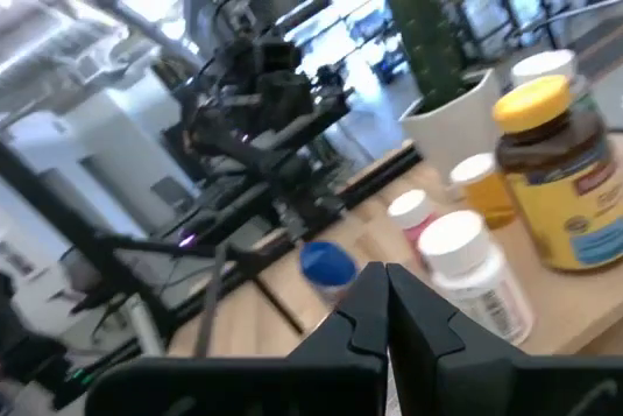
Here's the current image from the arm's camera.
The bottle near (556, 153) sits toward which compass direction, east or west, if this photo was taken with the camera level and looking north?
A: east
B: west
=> A: east
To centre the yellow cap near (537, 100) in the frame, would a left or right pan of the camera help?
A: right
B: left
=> A: right
